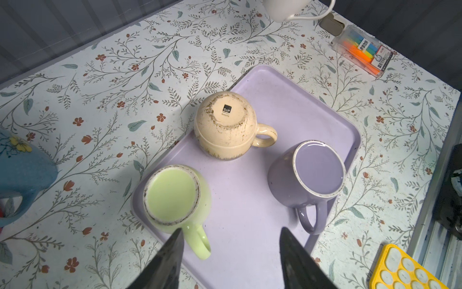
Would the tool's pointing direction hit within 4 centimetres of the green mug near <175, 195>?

no

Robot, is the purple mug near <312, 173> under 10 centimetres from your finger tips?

no

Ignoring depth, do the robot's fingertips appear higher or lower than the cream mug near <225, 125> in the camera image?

lower

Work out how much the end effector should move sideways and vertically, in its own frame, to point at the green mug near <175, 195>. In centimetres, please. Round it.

left: 6 and down: 3

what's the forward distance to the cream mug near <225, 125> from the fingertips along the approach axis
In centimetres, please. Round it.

15

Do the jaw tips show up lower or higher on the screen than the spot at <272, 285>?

higher

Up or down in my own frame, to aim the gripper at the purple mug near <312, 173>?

down

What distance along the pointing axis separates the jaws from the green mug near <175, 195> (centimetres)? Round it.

7

